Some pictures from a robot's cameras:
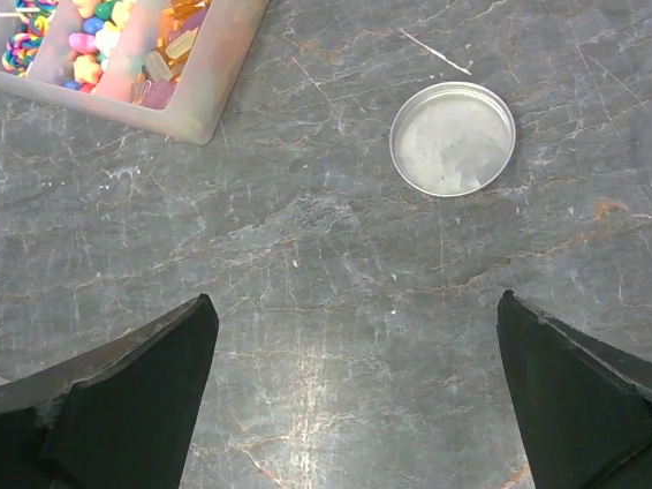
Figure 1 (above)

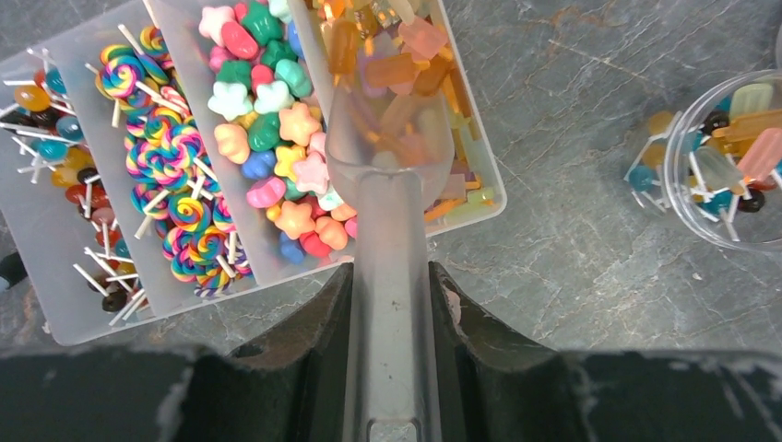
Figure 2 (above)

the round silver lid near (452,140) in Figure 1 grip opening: 8.8 cm
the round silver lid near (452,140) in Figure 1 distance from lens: 34.9 cm
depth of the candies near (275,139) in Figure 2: 22.9 cm
